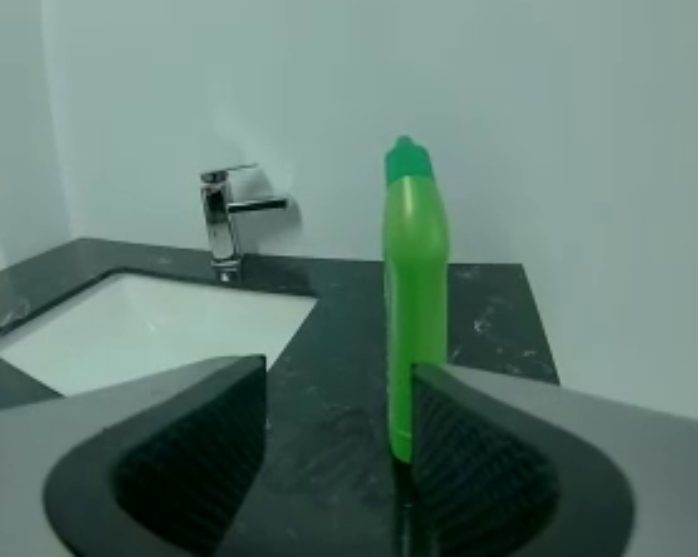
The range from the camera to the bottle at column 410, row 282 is 22.7 cm.
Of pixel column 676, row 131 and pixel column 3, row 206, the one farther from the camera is pixel column 3, row 206.
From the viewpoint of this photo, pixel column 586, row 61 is 42.6 cm away.
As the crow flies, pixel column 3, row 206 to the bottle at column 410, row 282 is 93.1 cm.
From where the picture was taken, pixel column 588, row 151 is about 48.2 cm away.
